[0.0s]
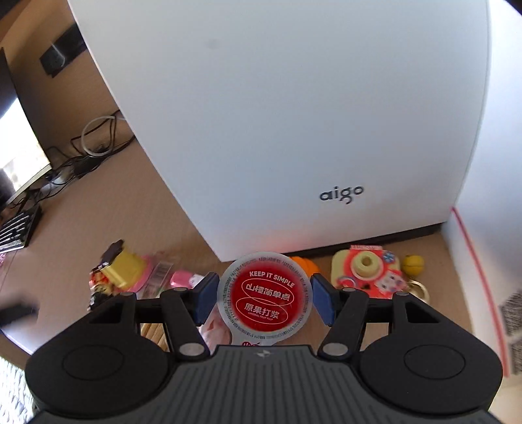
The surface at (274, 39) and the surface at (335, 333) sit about 13.4 centimetres from each other.
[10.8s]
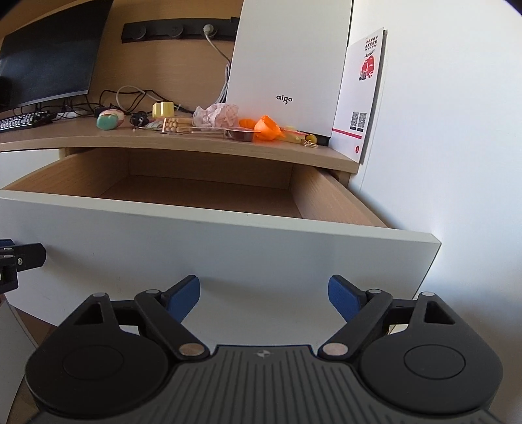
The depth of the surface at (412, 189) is 22.2 centimetres.
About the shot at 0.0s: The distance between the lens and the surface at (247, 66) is 11.8 centimetres.
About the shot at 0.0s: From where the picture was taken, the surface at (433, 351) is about 4.8 centimetres away.
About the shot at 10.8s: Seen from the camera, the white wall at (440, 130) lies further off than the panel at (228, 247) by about 5.3 centimetres.
